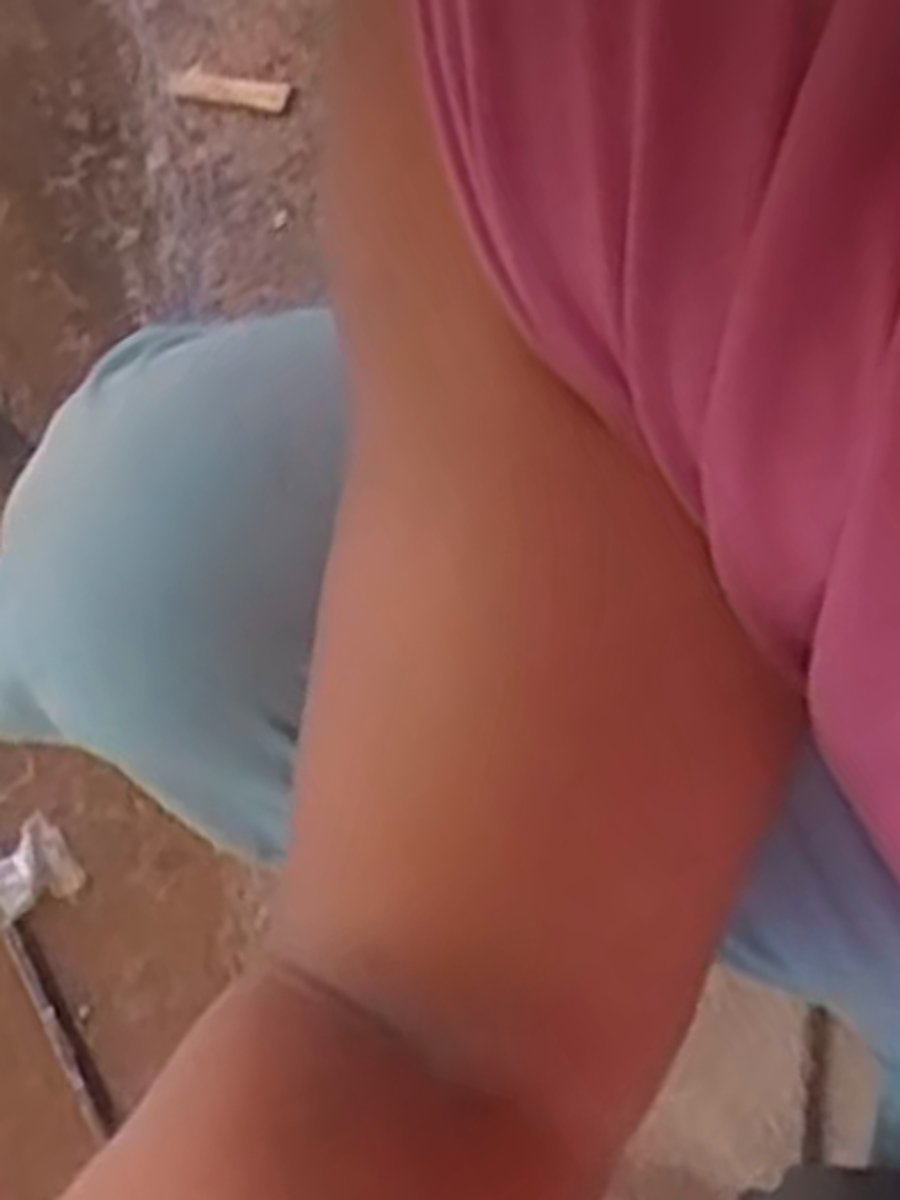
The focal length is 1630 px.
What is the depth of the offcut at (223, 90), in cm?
89.8
